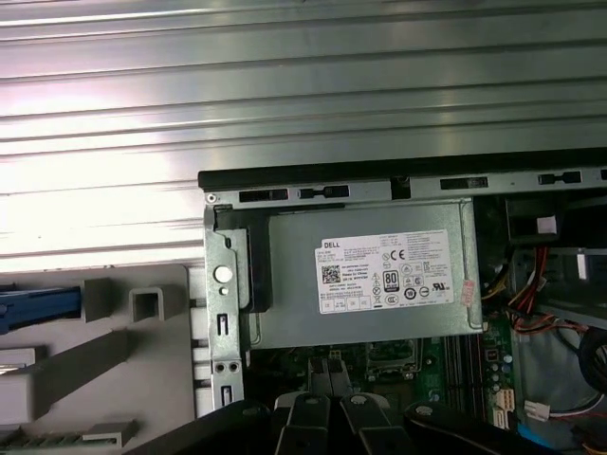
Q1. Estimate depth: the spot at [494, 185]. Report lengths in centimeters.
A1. I'd say 20.9 centimeters.

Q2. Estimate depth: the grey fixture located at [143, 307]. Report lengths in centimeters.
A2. I'd say 34.2 centimeters.

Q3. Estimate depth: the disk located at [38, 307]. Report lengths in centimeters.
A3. I'd say 27.9 centimeters.

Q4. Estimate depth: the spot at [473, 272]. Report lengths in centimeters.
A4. I'd say 21.6 centimeters.

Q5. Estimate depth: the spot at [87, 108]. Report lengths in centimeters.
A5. I'd say 38.2 centimeters.

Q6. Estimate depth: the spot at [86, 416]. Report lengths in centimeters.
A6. I'd say 36.1 centimeters.

